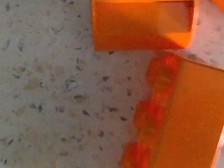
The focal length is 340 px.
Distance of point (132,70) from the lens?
12.4 cm
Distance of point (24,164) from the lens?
13.0 cm
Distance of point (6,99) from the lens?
12.6 cm
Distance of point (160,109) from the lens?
10.1 cm
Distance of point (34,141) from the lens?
12.8 cm
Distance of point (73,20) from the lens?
12.0 cm
